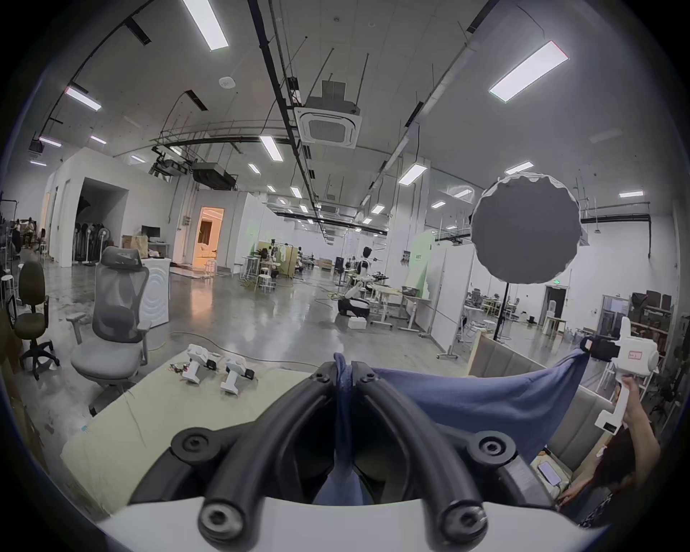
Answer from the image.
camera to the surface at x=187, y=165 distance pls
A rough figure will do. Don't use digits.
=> sixteen feet
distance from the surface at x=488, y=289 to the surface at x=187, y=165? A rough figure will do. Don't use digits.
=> forty-five feet
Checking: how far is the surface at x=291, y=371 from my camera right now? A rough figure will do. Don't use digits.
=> four feet
